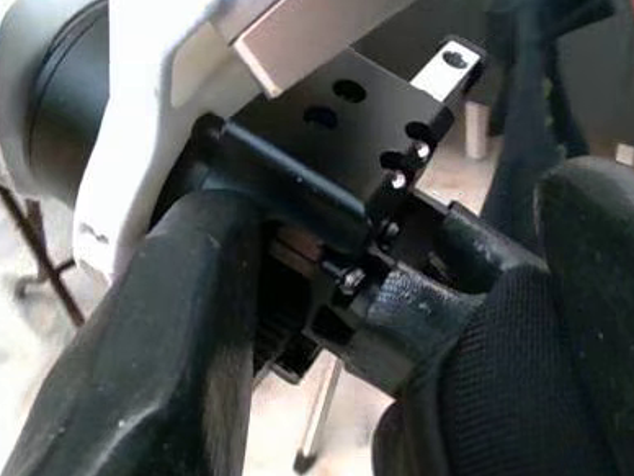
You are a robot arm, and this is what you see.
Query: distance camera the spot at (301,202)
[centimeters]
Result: It's roughly 10.2 centimeters from the lens.
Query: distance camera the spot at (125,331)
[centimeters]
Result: It's roughly 6.2 centimeters from the lens.
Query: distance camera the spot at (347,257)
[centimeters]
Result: It's roughly 10.7 centimeters from the lens.
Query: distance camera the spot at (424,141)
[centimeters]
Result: It's roughly 12.1 centimeters from the lens.
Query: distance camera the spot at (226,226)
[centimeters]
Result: It's roughly 7.8 centimeters from the lens.
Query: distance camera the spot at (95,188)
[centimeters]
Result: It's roughly 11.1 centimeters from the lens.
